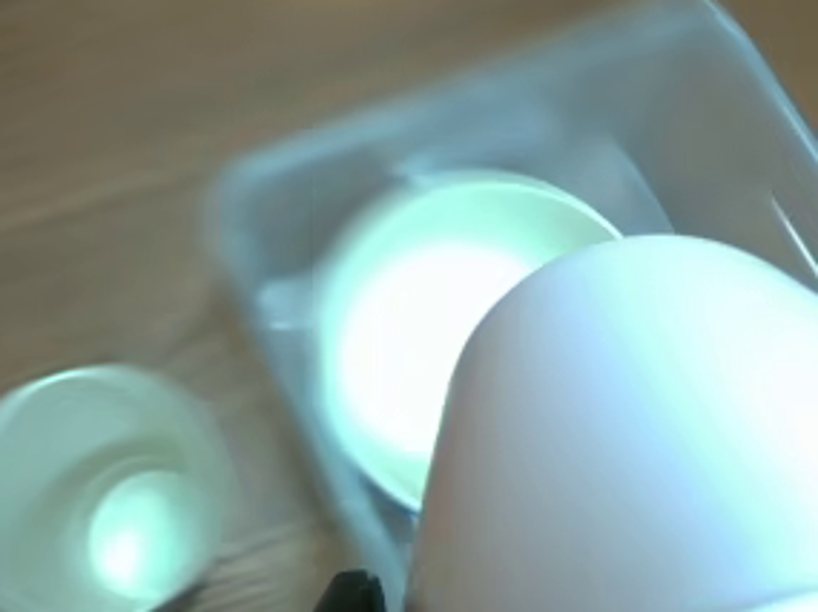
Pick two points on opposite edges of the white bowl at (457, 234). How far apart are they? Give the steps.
Physical span ≈ 15.8 cm
Edge pixels: (331, 435), (523, 176)
Span in the image = √((523 - 331)² + (435 - 176)²) = 322 px
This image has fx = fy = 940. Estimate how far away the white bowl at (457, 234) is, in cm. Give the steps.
Distance = focal length · physical span / span in the image = 940 · 15.8 / 322 = 46.1 cm
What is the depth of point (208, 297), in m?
0.530
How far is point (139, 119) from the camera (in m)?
0.564
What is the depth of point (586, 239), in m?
0.472
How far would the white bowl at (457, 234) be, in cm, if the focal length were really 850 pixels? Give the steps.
Distance = focal length · physical span / span in the image = 850 · 15.8 / 322 = 41.7 cm
